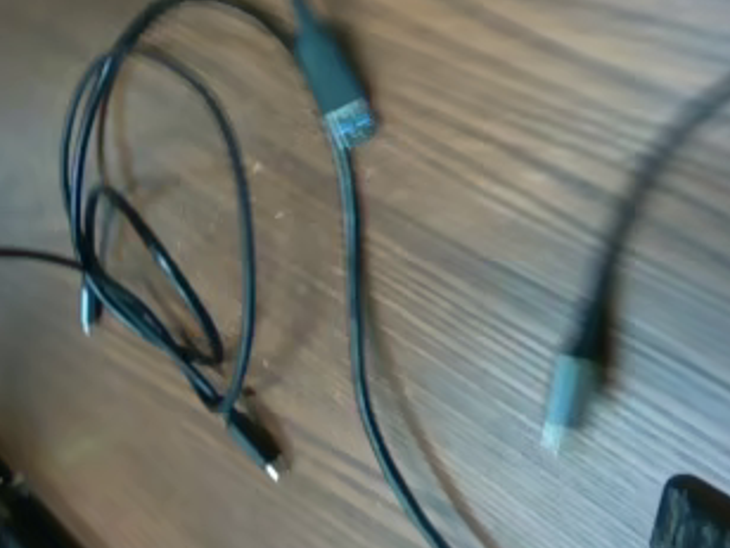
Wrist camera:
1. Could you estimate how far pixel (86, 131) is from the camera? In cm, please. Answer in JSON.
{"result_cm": 34.3}
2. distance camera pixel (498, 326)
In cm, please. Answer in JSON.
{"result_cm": 24.1}
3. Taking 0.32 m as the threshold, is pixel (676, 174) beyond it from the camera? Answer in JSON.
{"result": false}
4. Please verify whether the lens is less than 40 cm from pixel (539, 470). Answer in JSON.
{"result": true}
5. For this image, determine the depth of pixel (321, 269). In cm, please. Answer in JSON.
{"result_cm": 27.9}
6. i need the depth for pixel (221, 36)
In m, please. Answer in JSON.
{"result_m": 0.278}
